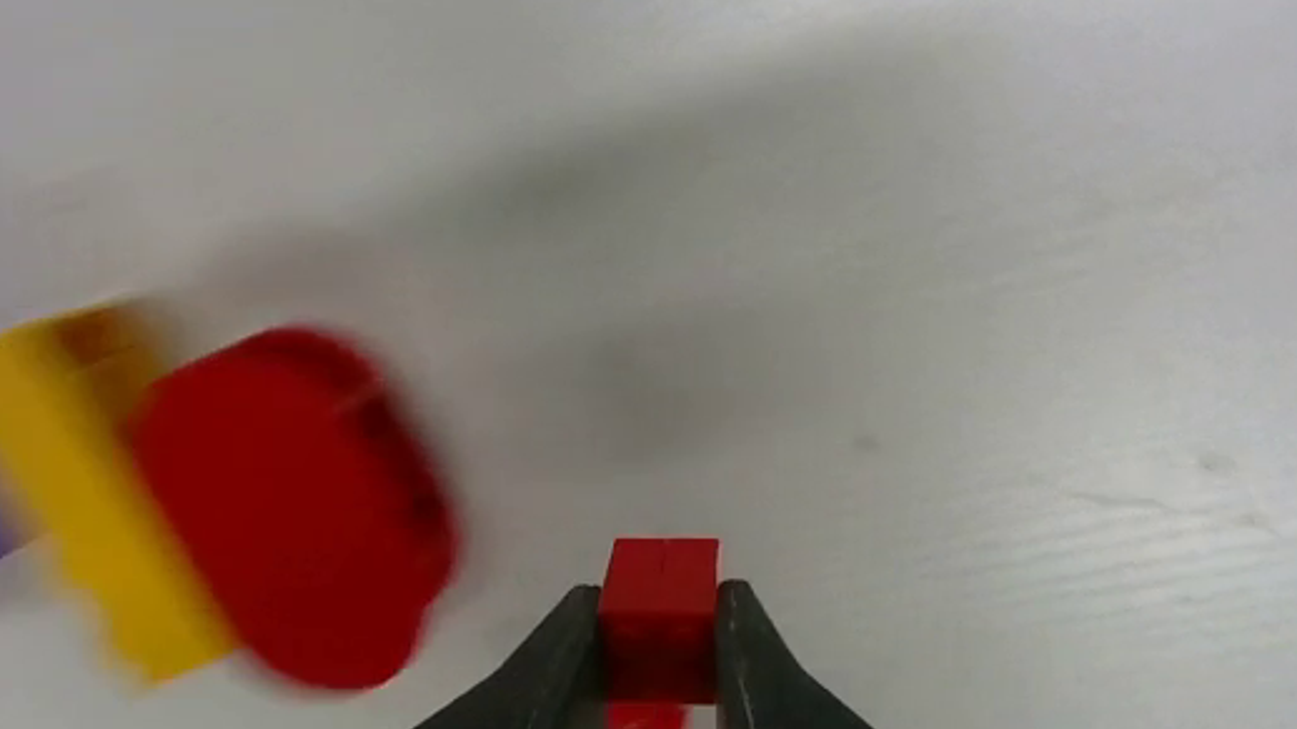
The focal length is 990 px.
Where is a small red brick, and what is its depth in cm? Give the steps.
Position in the image: (659, 594)
Edge pixels: (602, 621), (712, 621)
Apparent size = 712 − 602 = 110 px
Physical size ≈ 1.4 cm
Depth = focal length × physical size / apparent size = 990 × 1.4 / 110 = 12.6 cm
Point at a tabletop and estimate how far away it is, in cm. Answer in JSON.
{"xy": [1095, 244], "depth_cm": 16.9}
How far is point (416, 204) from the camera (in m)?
0.183
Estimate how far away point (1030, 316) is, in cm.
17.5
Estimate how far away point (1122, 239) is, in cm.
16.8
